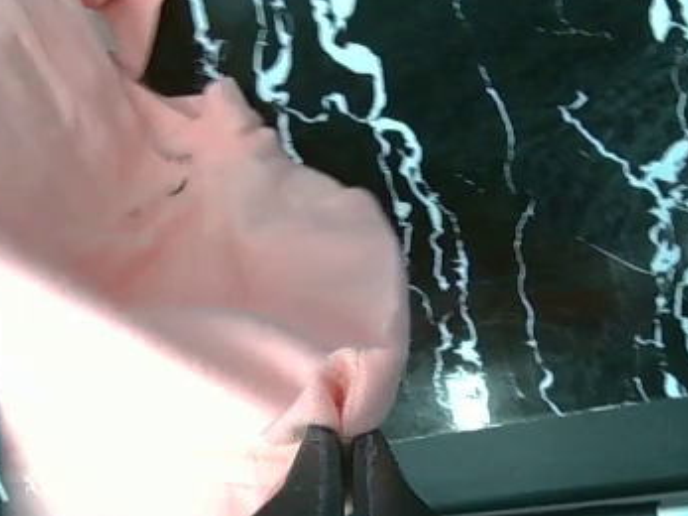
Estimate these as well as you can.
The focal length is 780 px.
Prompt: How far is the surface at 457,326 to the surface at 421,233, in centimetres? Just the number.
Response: 4

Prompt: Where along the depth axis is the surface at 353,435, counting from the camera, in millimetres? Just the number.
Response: 138

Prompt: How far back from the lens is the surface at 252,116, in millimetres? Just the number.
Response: 379

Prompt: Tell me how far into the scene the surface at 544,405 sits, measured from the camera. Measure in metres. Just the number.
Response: 0.32

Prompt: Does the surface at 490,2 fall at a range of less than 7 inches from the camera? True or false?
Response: false

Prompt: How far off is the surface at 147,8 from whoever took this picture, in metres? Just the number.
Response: 0.41

